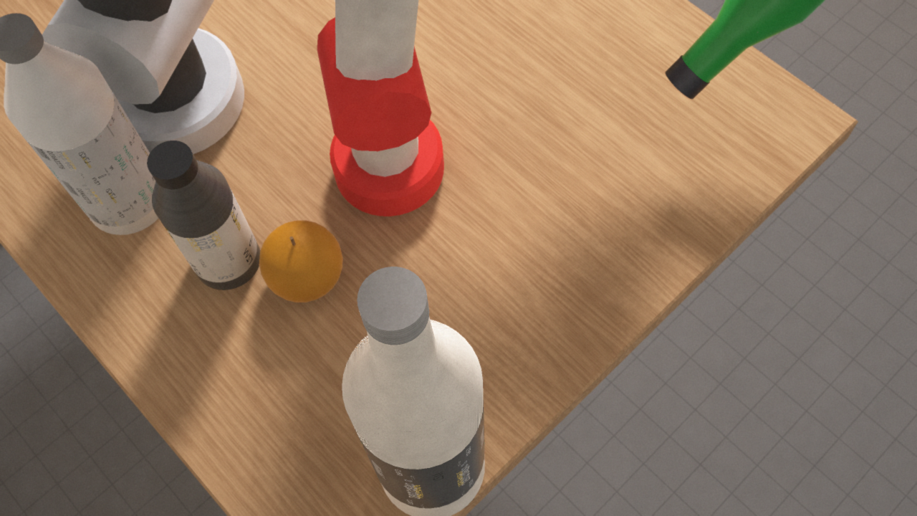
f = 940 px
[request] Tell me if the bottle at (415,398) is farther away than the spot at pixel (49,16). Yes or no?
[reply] no
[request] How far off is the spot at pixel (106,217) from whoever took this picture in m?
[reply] About 0.736m.
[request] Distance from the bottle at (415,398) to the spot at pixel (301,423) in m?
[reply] About 0.252m, straight-line.
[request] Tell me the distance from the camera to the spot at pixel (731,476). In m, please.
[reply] The camera is 1.306m from the spot at pixel (731,476).
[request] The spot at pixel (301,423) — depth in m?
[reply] I'd estimate 0.689m.
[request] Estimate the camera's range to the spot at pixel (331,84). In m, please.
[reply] Maybe 0.648m.
